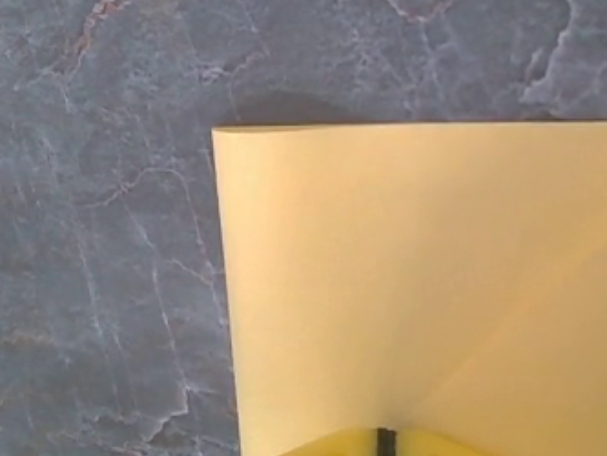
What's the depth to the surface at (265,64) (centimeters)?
Approximately 9.6cm.
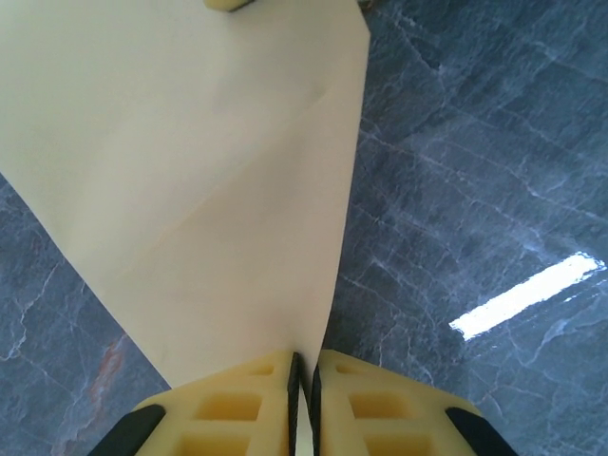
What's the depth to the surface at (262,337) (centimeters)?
Approximately 10.1cm.
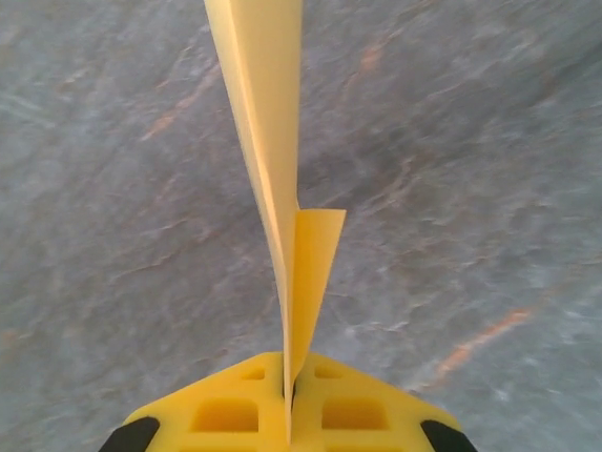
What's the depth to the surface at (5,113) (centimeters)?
Approximately 41.3cm.
